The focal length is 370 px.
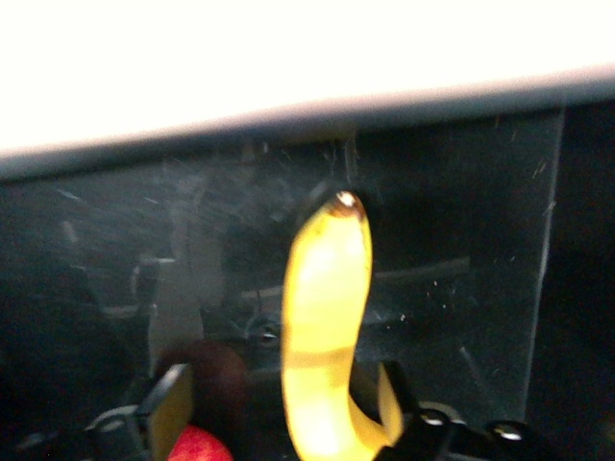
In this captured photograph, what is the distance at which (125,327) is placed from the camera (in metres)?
0.203

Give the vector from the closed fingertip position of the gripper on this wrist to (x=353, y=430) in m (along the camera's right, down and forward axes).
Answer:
(0.033, 0.041, 0.030)

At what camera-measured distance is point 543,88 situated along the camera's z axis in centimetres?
15.9

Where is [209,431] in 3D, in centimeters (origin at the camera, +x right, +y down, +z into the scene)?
(-6.4, 12.4, 23.2)

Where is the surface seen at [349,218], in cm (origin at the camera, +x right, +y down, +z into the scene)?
(1.6, -0.7, 15.6)

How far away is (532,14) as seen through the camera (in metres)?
0.149

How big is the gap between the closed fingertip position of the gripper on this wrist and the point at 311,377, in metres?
0.017

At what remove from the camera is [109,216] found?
178mm

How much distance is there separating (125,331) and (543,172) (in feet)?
0.750

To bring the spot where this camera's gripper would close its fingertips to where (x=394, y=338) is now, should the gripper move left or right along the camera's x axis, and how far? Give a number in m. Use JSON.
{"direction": "right", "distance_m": 0.058}

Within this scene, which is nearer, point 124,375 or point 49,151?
point 49,151

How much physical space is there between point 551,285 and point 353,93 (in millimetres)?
144

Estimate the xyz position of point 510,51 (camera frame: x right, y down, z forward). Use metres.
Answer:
(0.083, -0.076, 0.154)

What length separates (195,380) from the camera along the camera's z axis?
0.217 metres

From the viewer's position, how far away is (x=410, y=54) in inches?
6.05

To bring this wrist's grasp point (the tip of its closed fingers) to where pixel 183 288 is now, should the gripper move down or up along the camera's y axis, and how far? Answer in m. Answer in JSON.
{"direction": "up", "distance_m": 0.034}

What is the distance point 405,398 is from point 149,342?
14.9 cm

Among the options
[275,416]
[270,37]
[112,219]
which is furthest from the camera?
[275,416]

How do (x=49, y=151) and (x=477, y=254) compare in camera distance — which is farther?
(x=477, y=254)

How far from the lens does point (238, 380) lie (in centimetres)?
21.8

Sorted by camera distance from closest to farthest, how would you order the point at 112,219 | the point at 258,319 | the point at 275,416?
the point at 112,219
the point at 258,319
the point at 275,416

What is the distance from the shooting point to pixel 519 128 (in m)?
0.165

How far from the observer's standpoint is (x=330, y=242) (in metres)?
0.156

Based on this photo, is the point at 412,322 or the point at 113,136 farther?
the point at 412,322

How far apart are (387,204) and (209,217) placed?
0.086m

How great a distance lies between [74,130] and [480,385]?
25.5 centimetres

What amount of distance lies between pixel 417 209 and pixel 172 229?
119mm
